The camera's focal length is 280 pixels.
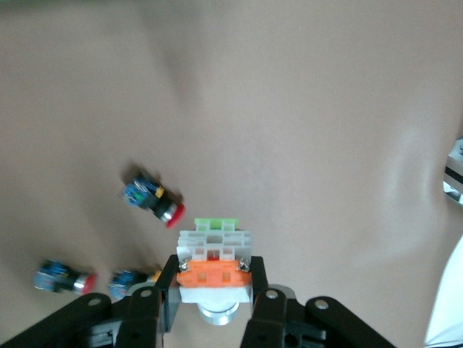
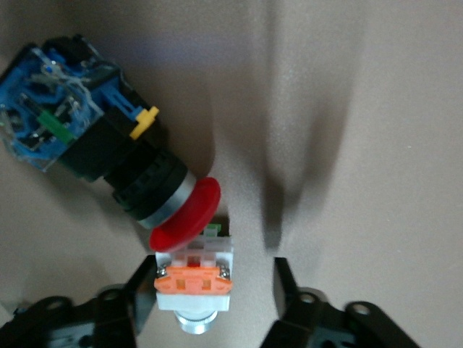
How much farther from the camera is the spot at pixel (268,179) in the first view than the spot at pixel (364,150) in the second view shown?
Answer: 25.5 cm
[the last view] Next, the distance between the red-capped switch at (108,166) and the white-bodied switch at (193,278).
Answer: Around 6.7 cm
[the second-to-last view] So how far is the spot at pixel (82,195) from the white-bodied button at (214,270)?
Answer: Around 31.2 cm
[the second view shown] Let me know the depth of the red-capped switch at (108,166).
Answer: Around 8.9 cm
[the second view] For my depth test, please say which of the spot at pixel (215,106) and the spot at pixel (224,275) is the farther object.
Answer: The spot at pixel (224,275)
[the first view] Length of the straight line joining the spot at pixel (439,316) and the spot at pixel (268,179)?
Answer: Around 47.1 cm
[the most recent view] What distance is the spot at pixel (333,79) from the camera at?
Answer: Around 10.6 cm
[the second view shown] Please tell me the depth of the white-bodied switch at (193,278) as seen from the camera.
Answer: Around 12.8 cm
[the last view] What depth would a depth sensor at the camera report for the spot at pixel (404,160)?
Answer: Around 12.7 cm
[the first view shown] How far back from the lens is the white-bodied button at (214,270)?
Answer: Around 13.3 cm
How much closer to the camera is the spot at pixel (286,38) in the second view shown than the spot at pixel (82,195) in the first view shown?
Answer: 27.8 cm
